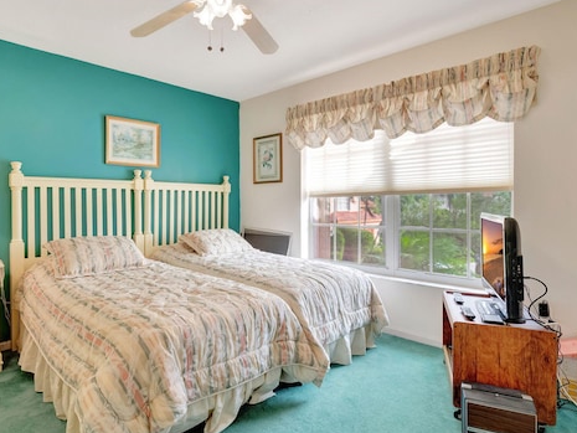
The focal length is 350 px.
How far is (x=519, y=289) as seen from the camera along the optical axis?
6.36ft

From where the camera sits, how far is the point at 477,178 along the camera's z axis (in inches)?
110

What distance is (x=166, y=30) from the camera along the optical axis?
8.39 feet

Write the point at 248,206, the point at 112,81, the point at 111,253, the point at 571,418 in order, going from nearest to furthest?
the point at 571,418 < the point at 111,253 < the point at 112,81 < the point at 248,206

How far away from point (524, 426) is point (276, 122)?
3330mm

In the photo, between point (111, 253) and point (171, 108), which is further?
point (171, 108)

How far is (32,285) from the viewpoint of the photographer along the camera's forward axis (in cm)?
234

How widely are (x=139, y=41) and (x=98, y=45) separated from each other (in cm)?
36

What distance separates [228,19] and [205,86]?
1.49m

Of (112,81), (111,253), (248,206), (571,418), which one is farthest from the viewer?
(248,206)

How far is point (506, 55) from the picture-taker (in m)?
2.51

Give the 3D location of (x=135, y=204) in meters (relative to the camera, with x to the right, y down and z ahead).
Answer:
(-1.55, -0.13, 3.47)

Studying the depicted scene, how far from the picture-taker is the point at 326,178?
12.1 ft

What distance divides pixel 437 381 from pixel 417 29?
2.50 m

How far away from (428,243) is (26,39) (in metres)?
3.68

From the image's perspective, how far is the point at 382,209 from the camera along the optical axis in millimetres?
3340

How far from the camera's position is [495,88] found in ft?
8.36

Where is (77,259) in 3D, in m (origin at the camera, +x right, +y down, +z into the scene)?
(-1.56, 0.32, 2.52)

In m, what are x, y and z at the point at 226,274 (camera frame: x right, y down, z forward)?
(-0.48, 0.44, 2.69)

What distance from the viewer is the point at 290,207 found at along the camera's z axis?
3941 millimetres

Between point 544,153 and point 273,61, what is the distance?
222 cm

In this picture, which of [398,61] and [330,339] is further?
[398,61]

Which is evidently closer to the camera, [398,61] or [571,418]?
[571,418]
